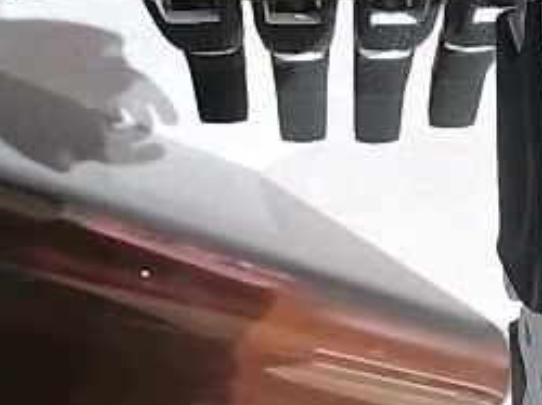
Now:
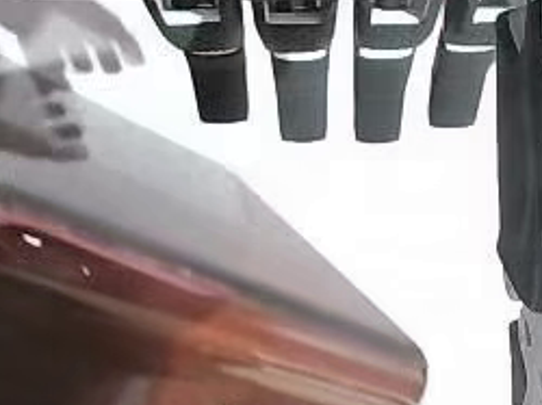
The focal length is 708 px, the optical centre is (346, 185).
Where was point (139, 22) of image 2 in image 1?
[142, 29]
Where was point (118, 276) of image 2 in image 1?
[117, 261]
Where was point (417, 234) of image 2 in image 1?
[469, 228]
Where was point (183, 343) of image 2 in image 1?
[211, 341]
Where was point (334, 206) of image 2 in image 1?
[376, 206]
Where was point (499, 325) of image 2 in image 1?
out of view
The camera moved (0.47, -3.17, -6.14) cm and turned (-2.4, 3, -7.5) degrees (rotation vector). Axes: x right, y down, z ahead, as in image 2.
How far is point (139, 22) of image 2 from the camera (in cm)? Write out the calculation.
Same point in image 1: (142, 29)
Lens distortion: small
With the camera's turn undone = (142, 29) rotated by (2.4, -3, 7.5) degrees = (124, -34)
Disparity in y = -34 - 22 = -56 px
Pixels from centre = -34 - 185 = -219 px
Depth = (focal length · move down - pixels from centre · move ahead) / disparity = (708 · (-3.17) - (-219) · (-6.14)) / (-56) = (-2244.36 - 1344.66) / (-56) = -3589.02 / (-56) = 64.1 cm
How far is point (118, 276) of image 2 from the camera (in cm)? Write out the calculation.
Same point in image 1: (117, 261)
Lens distortion: small
With the camera's turn undone = (117, 261) rotated by (2.4, -3, 7.5) degrees = (70, 199)
Disparity in y = 199 - 276 = -77 px
Pixels from centre = 199 - 185 = 14 px
Depth = (focal length · move down - pixels from centre · move ahead) / disparity = (708 · (-3.17) - 14 · (-6.14)) / (-77) = (-2244.36 - (-85.96)) / (-77) = -2158.4 / (-77) = 28.0 cm
